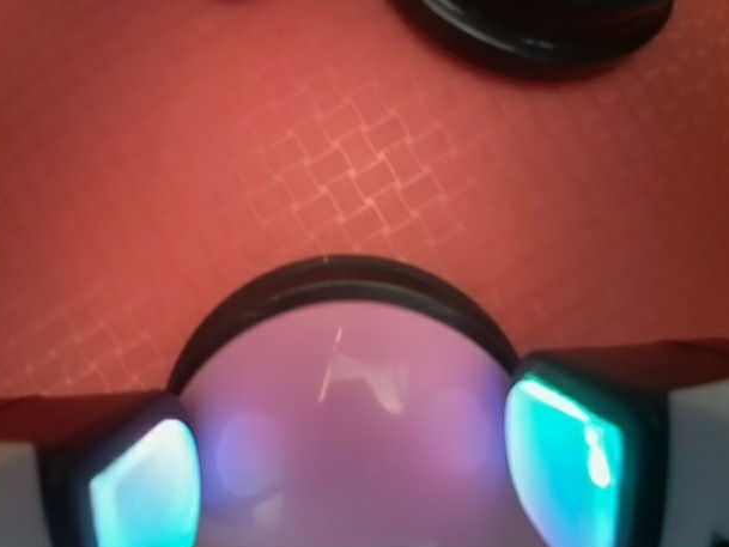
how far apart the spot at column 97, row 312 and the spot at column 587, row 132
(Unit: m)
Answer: Estimated: 0.149 m.
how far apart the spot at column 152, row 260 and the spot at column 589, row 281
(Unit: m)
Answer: Estimated: 0.125 m.
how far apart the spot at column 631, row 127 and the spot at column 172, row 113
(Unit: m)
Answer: Estimated: 0.134 m.
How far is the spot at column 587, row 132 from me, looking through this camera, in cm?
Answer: I'd estimate 11.5 cm.
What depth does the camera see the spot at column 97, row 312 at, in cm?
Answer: 10.2 cm or so.
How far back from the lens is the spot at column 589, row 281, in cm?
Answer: Estimated at 11.6 cm.
